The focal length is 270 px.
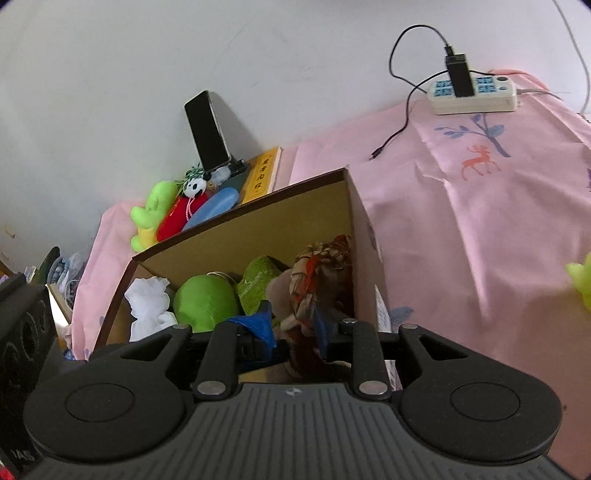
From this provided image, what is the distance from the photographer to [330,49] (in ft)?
1.343

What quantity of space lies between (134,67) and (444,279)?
2.181 ft

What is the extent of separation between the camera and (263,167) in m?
0.537

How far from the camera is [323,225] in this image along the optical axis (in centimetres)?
26.9

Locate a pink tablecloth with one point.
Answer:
(462, 222)

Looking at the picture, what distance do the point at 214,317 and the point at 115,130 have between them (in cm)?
58.2

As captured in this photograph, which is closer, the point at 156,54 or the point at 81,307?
the point at 156,54

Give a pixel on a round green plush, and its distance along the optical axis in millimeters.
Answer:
(207, 299), 277 millimeters

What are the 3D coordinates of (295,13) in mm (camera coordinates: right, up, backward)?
(-1, 400, -361)

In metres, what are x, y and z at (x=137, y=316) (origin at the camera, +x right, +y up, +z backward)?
(-0.166, -0.079, -0.247)

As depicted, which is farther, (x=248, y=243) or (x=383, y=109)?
(x=383, y=109)

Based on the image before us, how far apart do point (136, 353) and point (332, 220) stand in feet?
0.724

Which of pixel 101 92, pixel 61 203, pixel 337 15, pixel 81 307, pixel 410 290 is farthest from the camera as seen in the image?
pixel 61 203

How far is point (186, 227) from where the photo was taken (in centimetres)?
47.0

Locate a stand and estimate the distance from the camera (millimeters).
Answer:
[238,166], 573 millimeters

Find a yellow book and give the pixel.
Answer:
[264, 174]

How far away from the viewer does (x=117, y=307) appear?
296 millimetres

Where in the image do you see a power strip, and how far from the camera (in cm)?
(485, 103), 31.9 cm

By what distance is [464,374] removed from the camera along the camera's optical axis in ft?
0.182

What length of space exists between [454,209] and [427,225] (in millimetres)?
36

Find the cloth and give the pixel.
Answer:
(314, 266)

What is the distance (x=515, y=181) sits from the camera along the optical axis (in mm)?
239

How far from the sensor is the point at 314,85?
0.467m
